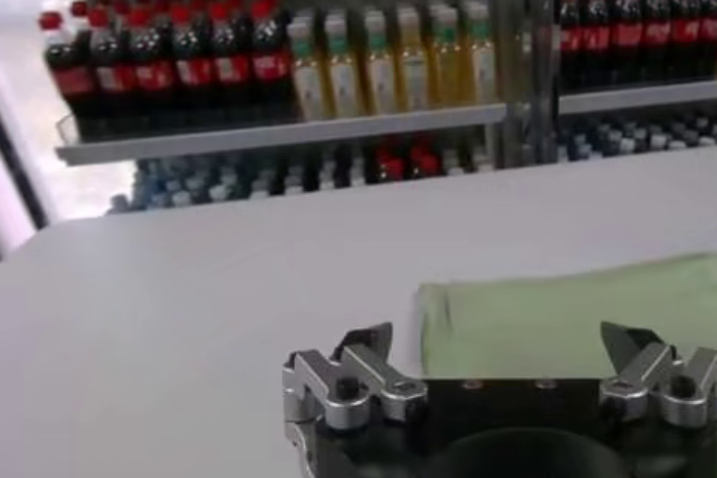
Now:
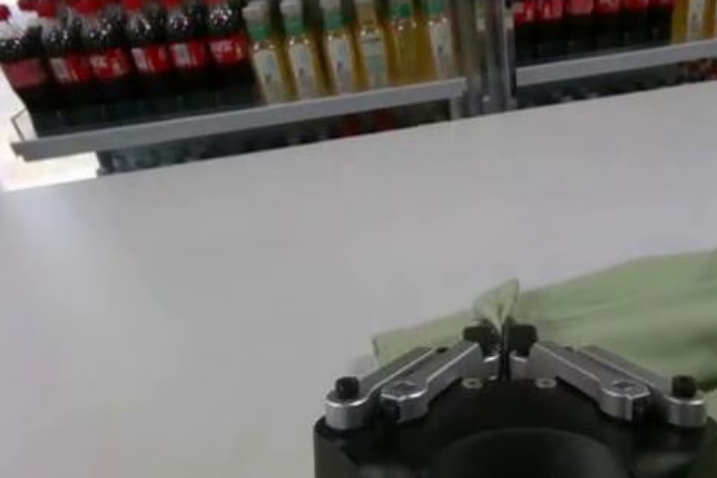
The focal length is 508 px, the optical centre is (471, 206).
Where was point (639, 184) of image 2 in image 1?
[708, 266]
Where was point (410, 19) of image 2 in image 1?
[454, 42]
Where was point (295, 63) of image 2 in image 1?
[336, 82]
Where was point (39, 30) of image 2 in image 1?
[88, 37]
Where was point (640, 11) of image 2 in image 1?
[688, 45]
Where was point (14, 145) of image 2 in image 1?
[58, 150]
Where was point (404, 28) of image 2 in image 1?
[447, 51]
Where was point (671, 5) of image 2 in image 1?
out of view
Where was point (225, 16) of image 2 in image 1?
[270, 31]
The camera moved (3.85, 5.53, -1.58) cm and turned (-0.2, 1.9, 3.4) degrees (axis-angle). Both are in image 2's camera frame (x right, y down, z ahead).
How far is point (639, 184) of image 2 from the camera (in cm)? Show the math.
In image 1: (708, 266)
Lens distortion: small
Corrected for the turn = (708, 266) rotated by (0.2, -1.9, -3.4) degrees = (691, 250)
Shift in y = 250 − 184 = 66 px
Pixels from centre = 250 − 206 = 44 px
Depth = (focal length × move down − pixels from centre × move ahead) / shift = (508 × 5.53 − 44 × (-1.58)) / 66 = (2809.24 − (-69.52)) / 66 = 2878.76 / 66 = 43.6 cm
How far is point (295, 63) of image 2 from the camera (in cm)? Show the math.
In image 1: (336, 82)
Lens distortion: small
Corrected for the turn = (336, 82) rotated by (0.2, -1.9, -3.4) degrees = (310, 88)
Shift in y = 88 − 63 = 25 px
Pixels from centre = 88 − 206 = -118 px
Depth = (focal length × move down − pixels from centre × move ahead) / shift = (508 × 5.53 − (-118) × (-1.58)) / 25 = (2809.24 − 186.44) / 25 = 2622.8 / 25 = 104.9 cm
